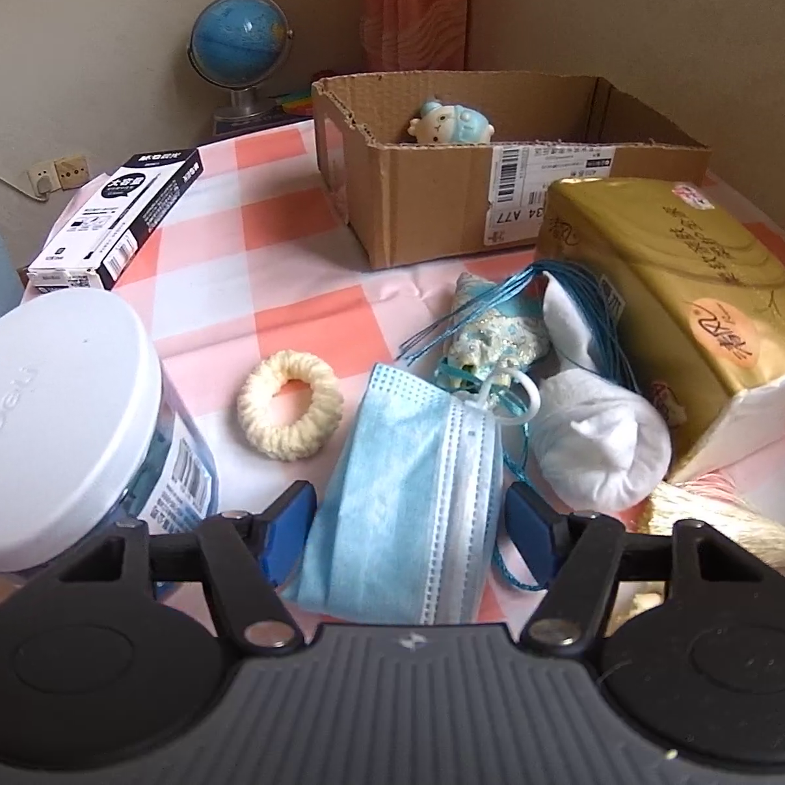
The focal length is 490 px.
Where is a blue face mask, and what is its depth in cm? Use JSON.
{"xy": [402, 499], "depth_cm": 12.9}
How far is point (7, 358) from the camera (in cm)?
11.8
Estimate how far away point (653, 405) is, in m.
0.165
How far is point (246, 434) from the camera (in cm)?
17.6
